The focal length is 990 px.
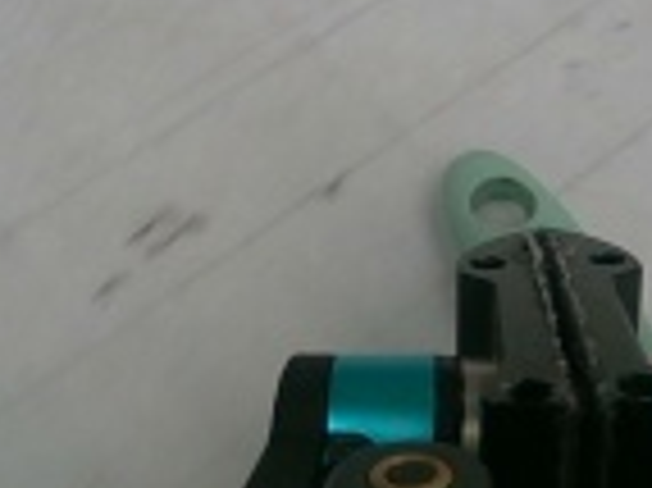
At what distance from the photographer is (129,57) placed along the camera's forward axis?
0.137 meters

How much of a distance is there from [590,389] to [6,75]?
0.092 metres

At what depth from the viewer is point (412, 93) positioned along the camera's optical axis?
0.133 meters

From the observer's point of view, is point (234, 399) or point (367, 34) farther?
point (367, 34)

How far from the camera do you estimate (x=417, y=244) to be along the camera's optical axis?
0.400ft

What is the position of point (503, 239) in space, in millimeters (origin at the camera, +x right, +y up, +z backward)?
(19, 0, -105)

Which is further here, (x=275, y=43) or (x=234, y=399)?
(x=275, y=43)

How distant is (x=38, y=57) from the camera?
5.39 inches

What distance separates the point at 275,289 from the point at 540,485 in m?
0.053

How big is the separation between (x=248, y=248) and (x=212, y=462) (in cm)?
2.7

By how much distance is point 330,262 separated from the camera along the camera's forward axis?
0.121 m

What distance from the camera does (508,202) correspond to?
126 mm

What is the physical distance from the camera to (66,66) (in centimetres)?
13.6

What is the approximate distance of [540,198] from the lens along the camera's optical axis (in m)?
0.123

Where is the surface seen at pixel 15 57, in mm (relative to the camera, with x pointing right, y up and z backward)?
(-40, 24, -137)

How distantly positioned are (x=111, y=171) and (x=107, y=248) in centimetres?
1.1

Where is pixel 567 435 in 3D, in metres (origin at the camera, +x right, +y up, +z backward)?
(0.018, -0.015, -0.073)

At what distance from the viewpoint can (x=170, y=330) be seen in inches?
4.62

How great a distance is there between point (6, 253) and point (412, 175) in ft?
0.164
